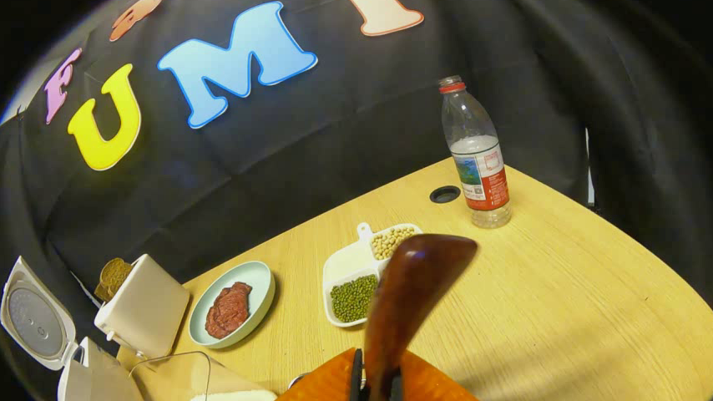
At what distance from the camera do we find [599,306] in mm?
148

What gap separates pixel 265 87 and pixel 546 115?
26.43 inches

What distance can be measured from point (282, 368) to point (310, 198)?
0.48 metres

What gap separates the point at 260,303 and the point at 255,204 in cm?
37.1

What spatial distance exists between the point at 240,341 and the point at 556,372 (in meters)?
0.40

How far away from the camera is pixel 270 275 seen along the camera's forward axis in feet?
1.33

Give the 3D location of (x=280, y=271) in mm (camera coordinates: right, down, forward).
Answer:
(-137, 139, 453)

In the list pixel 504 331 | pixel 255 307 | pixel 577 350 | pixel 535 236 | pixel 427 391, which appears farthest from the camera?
pixel 255 307

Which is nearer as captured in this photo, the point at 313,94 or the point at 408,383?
the point at 408,383

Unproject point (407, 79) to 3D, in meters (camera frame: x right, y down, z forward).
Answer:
(0.112, -0.331, 0.574)

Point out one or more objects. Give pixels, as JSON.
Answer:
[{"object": "wooden spoon", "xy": [405, 293]}]

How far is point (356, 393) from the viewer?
7.9 centimetres

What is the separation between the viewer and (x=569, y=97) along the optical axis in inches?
17.54

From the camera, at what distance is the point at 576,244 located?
8.72 inches

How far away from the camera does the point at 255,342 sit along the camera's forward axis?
30.9 centimetres

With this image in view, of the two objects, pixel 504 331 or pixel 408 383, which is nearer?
pixel 408 383

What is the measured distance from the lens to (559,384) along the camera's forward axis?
0.11 m

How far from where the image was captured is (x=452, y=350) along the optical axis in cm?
19.1
